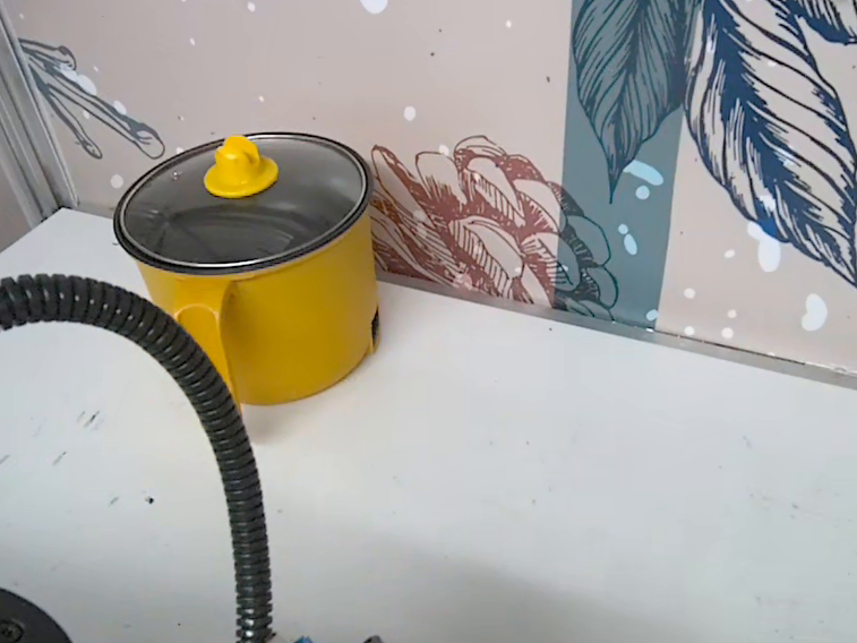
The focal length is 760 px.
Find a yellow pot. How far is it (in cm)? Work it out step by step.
Position in the image: (247, 217)
Opposite edges: (143, 274), (375, 264)
Span in the image = sqrt((375 - 143)^2 + (274 - 264)^2) = 232 px
Real span: about 15.0 cm
Distance from the camera = focal length * real span / span in the image = 760 * 15.0 / 232 = 49.1 cm
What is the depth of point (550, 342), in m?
0.592
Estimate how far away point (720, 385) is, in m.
0.552
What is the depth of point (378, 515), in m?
0.486
